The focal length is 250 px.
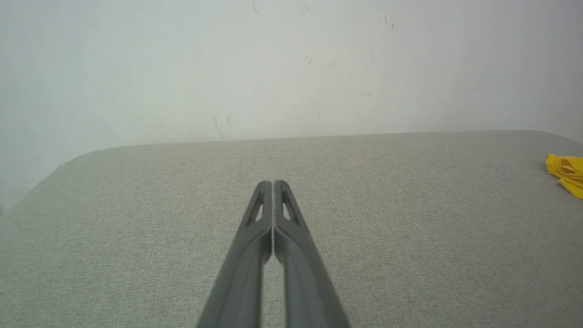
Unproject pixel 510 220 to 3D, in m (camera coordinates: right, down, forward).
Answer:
(0.244, 0.063, 0.286)

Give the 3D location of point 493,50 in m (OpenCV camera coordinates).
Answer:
(0.481, -0.270, 0.587)

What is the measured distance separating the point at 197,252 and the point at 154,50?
46.6cm

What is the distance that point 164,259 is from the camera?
25.3 centimetres

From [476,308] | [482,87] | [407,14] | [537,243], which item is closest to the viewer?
[476,308]

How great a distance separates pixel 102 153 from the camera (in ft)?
1.528

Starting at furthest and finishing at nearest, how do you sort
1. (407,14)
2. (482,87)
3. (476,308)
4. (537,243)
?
(482,87)
(407,14)
(537,243)
(476,308)

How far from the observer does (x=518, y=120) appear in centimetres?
70.5

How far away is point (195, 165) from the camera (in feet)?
1.317

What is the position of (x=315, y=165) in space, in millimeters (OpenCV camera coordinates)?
(35, 2, 379)

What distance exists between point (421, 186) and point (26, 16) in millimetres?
787

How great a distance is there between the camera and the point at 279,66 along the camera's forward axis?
0.560 metres

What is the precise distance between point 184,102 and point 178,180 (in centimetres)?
29.3

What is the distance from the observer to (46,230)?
0.963ft

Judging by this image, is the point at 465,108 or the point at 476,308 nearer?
the point at 476,308

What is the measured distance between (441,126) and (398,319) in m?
0.616

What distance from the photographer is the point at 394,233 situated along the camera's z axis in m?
0.274

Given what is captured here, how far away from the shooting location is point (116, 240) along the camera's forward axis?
0.901ft

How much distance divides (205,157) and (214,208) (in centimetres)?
13.8

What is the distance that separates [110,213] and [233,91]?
370mm

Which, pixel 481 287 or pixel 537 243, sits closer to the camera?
pixel 481 287

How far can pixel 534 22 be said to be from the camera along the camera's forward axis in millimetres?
557
